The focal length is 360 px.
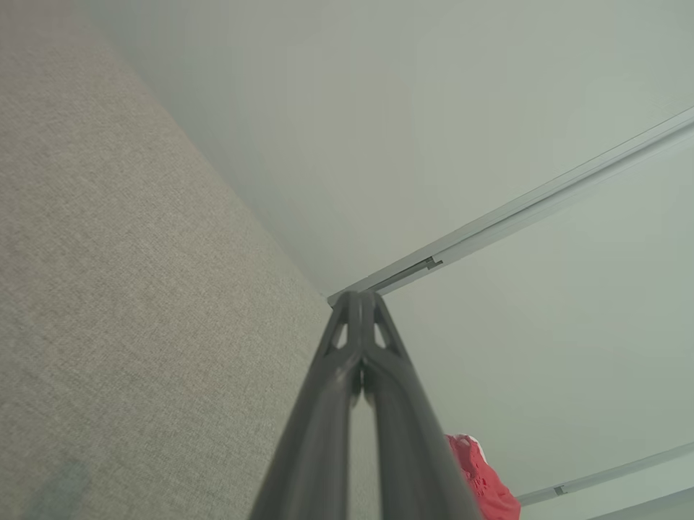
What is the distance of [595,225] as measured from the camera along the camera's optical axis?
0.651 metres

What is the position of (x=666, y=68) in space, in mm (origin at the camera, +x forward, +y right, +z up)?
(500, 492, 296)

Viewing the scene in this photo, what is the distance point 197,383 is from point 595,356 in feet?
3.047

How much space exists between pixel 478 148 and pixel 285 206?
0.356m

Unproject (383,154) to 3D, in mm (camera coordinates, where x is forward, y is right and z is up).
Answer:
(607, 63, 181)

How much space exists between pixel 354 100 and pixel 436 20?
162 mm

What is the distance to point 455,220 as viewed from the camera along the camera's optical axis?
0.675 m

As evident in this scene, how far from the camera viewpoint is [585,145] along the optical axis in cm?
58.1

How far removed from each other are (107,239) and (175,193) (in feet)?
0.265

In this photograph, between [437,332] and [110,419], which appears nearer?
[110,419]

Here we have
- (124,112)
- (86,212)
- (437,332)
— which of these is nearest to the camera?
(86,212)

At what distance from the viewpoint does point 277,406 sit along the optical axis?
0.254 m

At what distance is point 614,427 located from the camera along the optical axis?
0.947 m

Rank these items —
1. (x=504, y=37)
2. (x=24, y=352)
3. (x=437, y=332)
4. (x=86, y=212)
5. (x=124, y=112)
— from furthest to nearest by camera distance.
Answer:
(x=437, y=332)
(x=504, y=37)
(x=124, y=112)
(x=86, y=212)
(x=24, y=352)

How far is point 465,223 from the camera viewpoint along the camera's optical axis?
677 millimetres

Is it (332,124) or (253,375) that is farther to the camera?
(332,124)

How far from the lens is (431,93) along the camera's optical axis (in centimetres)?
55.0

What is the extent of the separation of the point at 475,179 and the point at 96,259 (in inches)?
22.93

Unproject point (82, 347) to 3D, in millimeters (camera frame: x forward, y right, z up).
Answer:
(163, -118, -39)

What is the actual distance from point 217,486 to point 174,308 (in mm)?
99

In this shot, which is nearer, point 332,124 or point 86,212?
point 86,212

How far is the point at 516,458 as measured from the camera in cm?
106.5

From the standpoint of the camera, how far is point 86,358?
0.163 meters
